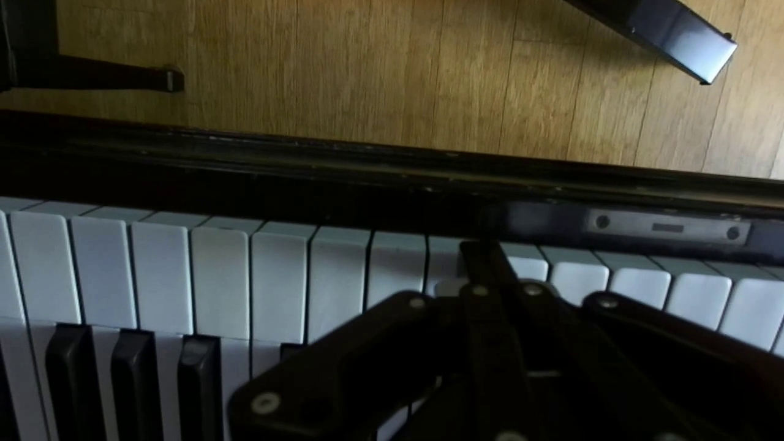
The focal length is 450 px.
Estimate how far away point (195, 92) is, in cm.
88.4
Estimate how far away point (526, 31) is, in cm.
83.9
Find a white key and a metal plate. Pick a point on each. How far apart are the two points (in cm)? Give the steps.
White key: pixel (443, 263), depth ≈ 17.5 cm
Metal plate: pixel (667, 226), depth ≈ 18.8 cm
Difference across the image ≈ 9.6 cm
Depth difference = 18.8 - 17.5 = 1.3 cm
Total distance = √(difference across the image² + depth difference²) = √(9.6² + 1.3²) = 9.7 cm
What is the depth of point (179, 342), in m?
0.19
